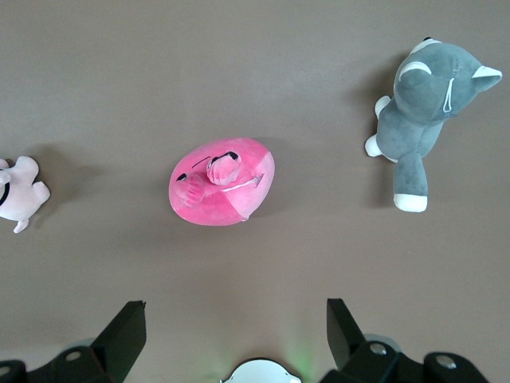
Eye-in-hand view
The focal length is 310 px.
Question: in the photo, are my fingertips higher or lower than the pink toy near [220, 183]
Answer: lower

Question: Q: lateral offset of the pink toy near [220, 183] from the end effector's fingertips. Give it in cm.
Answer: left 3.6 centimeters

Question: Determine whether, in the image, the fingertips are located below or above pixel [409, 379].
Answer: above

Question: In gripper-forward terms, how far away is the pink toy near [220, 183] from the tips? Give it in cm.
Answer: 26.4 centimeters

